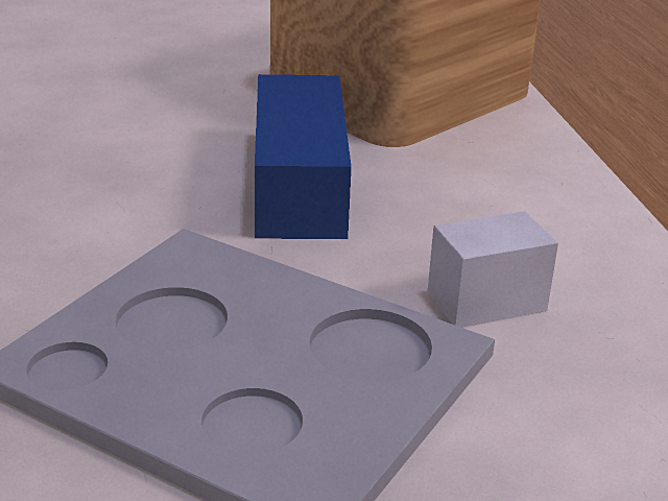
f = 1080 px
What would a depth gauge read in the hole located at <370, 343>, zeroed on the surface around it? 5 mm.
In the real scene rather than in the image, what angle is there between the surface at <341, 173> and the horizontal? 90°.
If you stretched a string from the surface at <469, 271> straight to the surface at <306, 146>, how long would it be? 112 mm.
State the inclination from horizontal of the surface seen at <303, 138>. 0°.
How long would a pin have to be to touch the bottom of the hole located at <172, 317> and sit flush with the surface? 4 mm.
